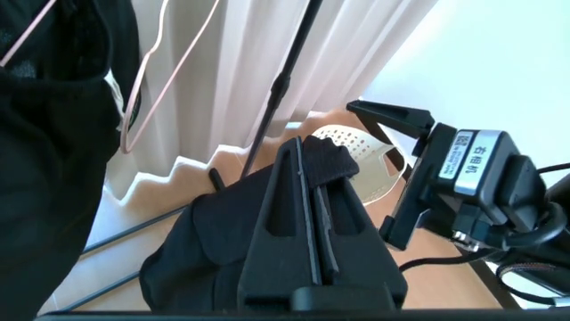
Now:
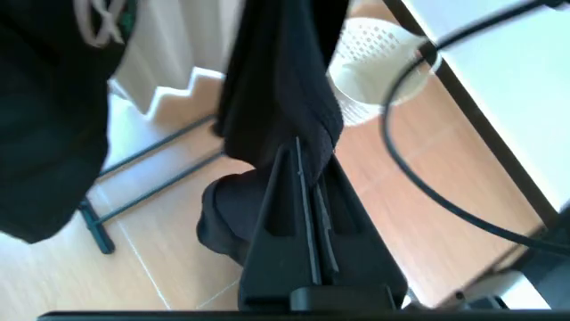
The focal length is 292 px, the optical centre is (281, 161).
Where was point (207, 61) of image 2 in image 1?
[191, 151]
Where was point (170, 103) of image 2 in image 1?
[147, 190]
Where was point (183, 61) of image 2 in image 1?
[169, 149]
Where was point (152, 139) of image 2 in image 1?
[123, 226]
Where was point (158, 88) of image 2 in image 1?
[138, 174]
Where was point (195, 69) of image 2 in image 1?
[179, 157]
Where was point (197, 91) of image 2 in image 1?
[177, 178]
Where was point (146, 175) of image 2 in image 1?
[108, 266]
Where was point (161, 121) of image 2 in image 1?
[136, 207]
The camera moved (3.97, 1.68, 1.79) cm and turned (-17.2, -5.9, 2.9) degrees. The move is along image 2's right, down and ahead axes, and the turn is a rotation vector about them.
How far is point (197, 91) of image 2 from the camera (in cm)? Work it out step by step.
Match in image 1: (177, 178)
Lens distortion: small
Without the rotation = (177, 178) rotated by (17.2, 5.9, -2.9) degrees = (207, 94)
Disparity in x = 207 - 197 = 10 px
Pixels from centre = 207 - 281 = -74 px
Depth = (focal length · move right - pixels from centre · move ahead) / disparity = (292 · 3.97 - (-74) · 1.79) / 10 = (1159.24 - (-132.46)) / 10 = 1291.7 / 10 = 129.2 cm
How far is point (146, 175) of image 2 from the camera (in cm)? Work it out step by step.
Match in image 1: (108, 266)
Lens distortion: small
Without the rotation = (108, 266) rotated by (17.2, 5.9, -2.9) degrees = (158, 178)
Disparity in x = 158 - 146 = 12 px
Pixels from centre = 158 - 281 = -123 px
Depth = (focal length · move right - pixels from centre · move ahead) / disparity = (292 · 3.97 - (-123) · 1.79) / 12 = (1159.24 - (-220.17)) / 12 = 1379.41 / 12 = 115.0 cm
